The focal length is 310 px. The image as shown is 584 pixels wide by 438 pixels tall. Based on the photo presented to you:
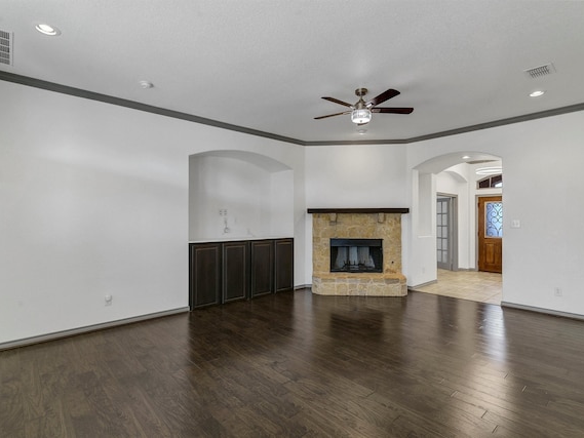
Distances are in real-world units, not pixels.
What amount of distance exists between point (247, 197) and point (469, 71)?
4279 mm

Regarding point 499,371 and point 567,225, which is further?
point 567,225

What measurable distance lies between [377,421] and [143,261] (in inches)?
137

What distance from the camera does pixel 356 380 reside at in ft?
8.65

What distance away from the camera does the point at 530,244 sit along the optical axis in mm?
4669

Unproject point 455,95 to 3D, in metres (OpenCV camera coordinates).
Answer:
(2.09, -1.58, 3.90)

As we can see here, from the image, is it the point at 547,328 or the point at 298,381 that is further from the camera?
the point at 547,328

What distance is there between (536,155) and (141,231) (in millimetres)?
5878

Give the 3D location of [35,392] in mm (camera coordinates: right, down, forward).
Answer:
(-2080, 1406, 2488)

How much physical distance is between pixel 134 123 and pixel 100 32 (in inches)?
65.1

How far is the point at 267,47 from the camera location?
2.82 metres

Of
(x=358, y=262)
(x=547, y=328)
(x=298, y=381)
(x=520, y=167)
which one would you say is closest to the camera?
(x=298, y=381)

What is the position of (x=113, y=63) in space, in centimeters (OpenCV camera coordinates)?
(-182, -159, 312)

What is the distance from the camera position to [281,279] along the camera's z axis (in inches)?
232

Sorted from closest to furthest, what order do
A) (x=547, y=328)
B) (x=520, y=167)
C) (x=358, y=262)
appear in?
(x=547, y=328) < (x=520, y=167) < (x=358, y=262)

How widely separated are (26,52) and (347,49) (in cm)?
305

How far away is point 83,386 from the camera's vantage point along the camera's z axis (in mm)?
2570

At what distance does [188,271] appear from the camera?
15.3 ft

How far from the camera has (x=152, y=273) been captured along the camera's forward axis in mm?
4292

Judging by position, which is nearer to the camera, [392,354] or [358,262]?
[392,354]

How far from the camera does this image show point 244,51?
114 inches

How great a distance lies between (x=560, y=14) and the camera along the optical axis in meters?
2.34

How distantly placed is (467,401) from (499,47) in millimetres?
3056
